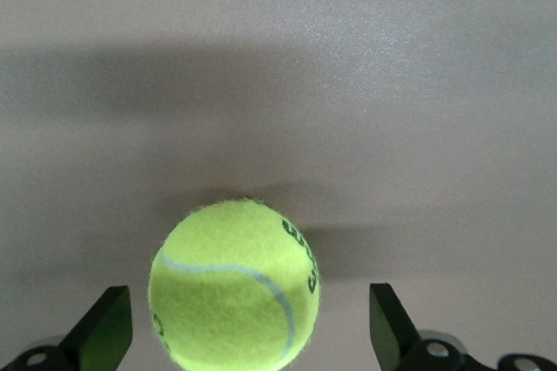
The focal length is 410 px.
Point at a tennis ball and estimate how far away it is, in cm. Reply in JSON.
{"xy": [234, 289], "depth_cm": 13.8}
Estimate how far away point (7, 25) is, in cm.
16.8
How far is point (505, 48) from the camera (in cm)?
17.7
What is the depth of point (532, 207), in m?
0.192
